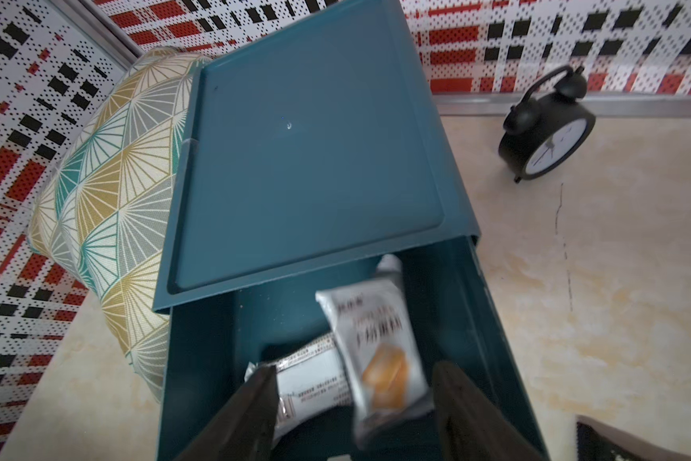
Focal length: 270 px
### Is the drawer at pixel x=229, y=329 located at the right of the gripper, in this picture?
Nope.

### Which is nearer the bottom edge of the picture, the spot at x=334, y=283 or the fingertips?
The fingertips are nearer the bottom of the picture than the spot at x=334, y=283.

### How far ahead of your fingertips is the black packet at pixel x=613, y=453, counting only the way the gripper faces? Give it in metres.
The forward offset of the black packet at pixel x=613, y=453 from the gripper's fingertips along the gripper's axis is 0.064 m.

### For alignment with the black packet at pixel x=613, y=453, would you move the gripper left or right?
To bring the tool in line with the black packet at pixel x=613, y=453, nudge it right.

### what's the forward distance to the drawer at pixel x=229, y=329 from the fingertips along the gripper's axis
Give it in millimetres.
Looking down the gripper's axis, the fingertips are behind the drawer at pixel x=229, y=329 by 92 mm.

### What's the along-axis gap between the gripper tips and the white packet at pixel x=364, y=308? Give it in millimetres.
In the pointing direction, the distance still to close between the jaws and the white packet at pixel x=364, y=308 is 74 mm.

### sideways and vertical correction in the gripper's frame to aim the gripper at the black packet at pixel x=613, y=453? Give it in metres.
Aligning the claw with the black packet at pixel x=613, y=453 in gripper coordinates takes 0.222 m right and 0.170 m down.

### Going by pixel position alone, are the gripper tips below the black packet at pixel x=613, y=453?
Nope.

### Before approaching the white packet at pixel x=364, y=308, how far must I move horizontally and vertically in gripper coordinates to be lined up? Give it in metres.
In gripper coordinates, pointing the fingers straight at the white packet at pixel x=364, y=308 calls for a shift of 0.007 m right and 0.031 m down.

